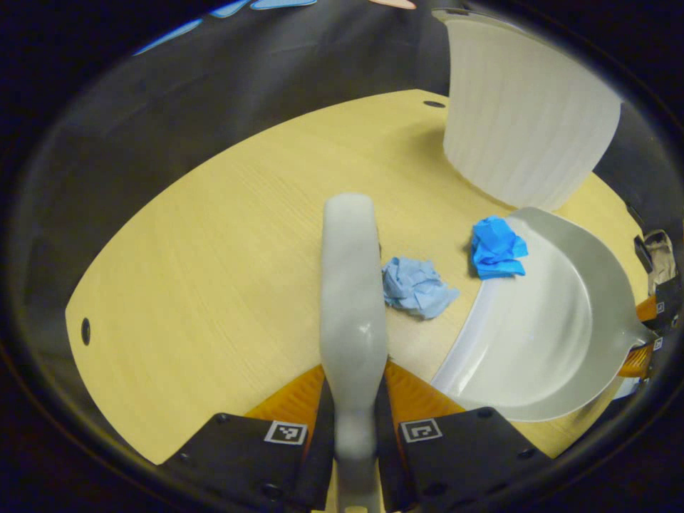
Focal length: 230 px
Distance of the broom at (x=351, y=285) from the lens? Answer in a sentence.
In this image, the depth of the broom at (x=351, y=285) is roughly 12.1 centimeters.
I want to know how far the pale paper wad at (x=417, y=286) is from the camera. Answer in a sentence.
The pale paper wad at (x=417, y=286) has a depth from the camera of 14.8 centimeters.
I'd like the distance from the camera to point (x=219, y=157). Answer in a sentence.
Looking through the camera, point (x=219, y=157) is about 30.8 centimeters away.
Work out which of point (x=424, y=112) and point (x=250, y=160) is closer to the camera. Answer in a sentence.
Of point (x=424, y=112) and point (x=250, y=160), the lower depth value goes to point (x=250, y=160).
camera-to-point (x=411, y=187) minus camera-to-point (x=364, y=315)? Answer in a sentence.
Relative to point (x=364, y=315), point (x=411, y=187) is further back by 12.0 centimeters.
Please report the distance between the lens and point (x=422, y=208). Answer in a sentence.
The distance from the camera to point (x=422, y=208) is 21.6 centimeters.
